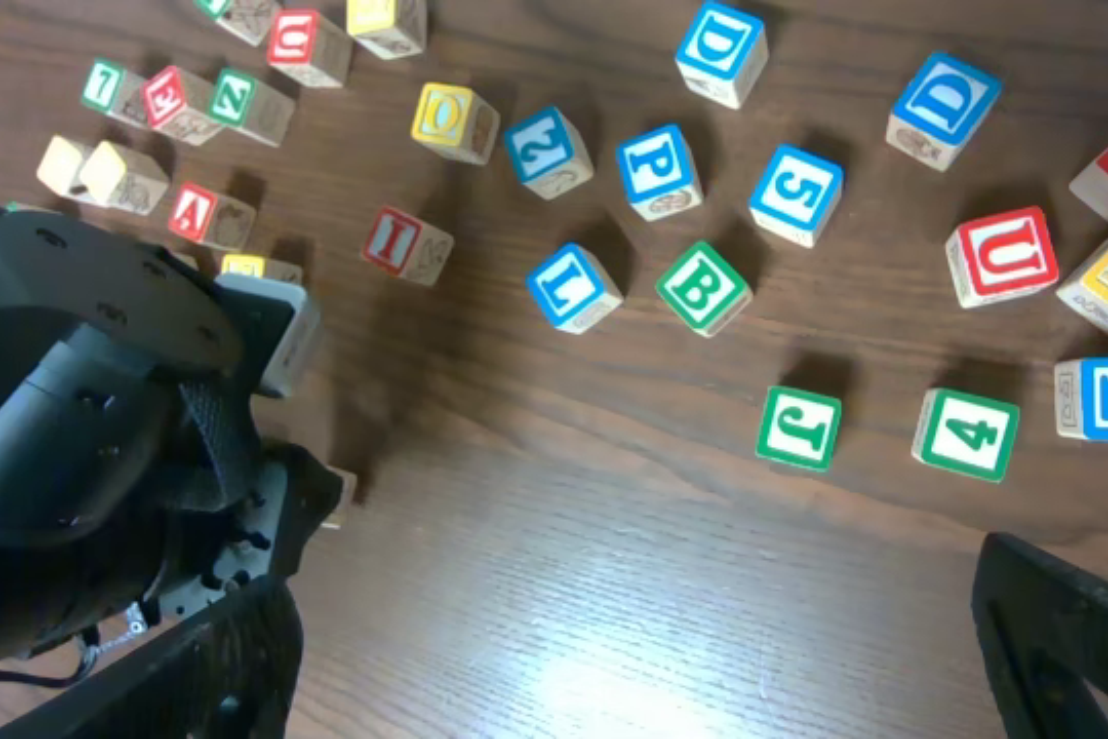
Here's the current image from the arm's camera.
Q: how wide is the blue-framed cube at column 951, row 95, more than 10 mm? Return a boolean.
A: True
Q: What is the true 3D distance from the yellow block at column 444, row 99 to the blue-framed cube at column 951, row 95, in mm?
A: 232
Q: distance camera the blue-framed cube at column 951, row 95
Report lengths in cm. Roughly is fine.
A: 26
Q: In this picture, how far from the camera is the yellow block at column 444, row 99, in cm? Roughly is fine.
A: 33
